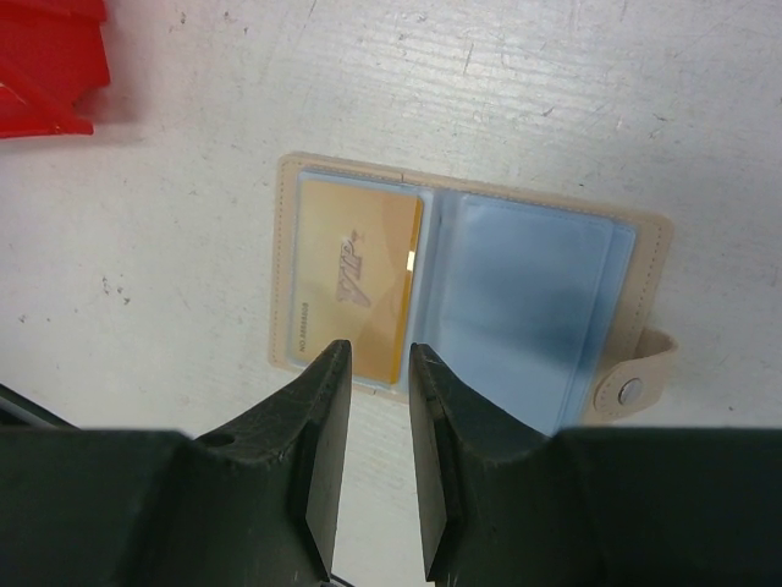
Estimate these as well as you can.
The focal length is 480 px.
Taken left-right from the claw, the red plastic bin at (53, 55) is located 5.7 inches left.
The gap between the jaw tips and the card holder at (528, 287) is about 2.9 inches.
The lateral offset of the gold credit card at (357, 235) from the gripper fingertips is 0.4 inches left.
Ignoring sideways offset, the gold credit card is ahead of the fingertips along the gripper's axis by 2.8 inches.
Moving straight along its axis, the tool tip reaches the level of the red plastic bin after 5.3 inches.
